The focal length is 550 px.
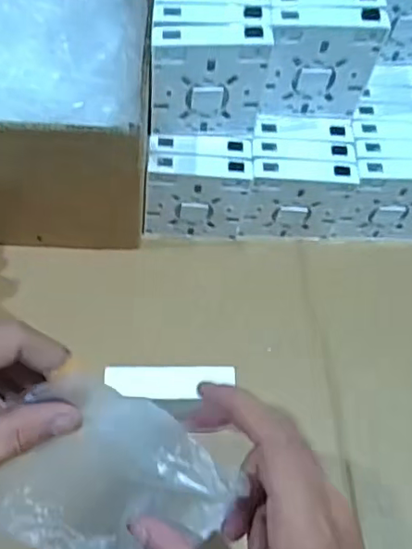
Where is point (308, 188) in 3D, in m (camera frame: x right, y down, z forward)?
(0.083, -0.070, 0.477)

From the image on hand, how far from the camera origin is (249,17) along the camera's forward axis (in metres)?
0.42

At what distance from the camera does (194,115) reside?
1.496ft

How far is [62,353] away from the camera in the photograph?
23.2 cm

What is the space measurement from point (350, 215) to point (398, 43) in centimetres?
15.6

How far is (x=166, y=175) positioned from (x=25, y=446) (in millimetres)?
284

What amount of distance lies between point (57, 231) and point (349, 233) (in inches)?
10.53

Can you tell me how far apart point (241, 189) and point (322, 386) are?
17.5 centimetres

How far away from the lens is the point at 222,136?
47.6 cm

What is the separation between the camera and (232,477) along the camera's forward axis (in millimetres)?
275

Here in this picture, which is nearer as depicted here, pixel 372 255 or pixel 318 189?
pixel 318 189

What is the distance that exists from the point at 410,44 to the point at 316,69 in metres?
0.12

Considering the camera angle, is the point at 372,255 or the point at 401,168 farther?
the point at 372,255

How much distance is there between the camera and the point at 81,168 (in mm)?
423

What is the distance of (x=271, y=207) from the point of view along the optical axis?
0.50 m

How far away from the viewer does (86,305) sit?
0.47 meters

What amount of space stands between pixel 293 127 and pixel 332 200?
0.07 m

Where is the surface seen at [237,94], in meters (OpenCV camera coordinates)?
(0.023, -0.137, 0.443)

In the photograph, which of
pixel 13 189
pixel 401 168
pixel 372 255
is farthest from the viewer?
pixel 372 255

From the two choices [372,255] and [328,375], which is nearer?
[328,375]

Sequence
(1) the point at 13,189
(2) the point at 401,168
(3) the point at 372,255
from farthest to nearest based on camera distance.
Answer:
(3) the point at 372,255
(2) the point at 401,168
(1) the point at 13,189

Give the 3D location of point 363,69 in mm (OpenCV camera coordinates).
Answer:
(121, -158, 462)

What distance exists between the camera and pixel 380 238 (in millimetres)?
545
